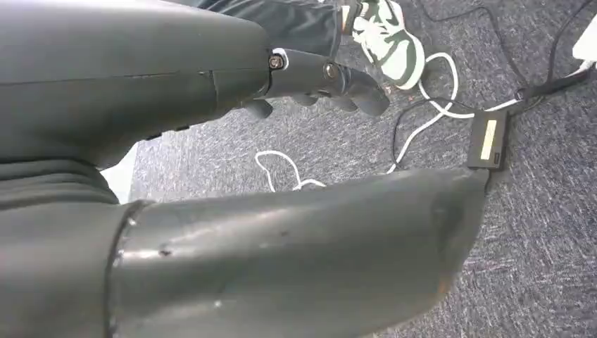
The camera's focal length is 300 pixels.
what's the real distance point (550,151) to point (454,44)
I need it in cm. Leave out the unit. 27.9
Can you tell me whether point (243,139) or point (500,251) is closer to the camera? point (500,251)
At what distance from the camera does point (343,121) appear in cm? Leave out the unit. 74.1
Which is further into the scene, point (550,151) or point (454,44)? point (454,44)
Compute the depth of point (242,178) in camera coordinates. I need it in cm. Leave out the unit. 93.1
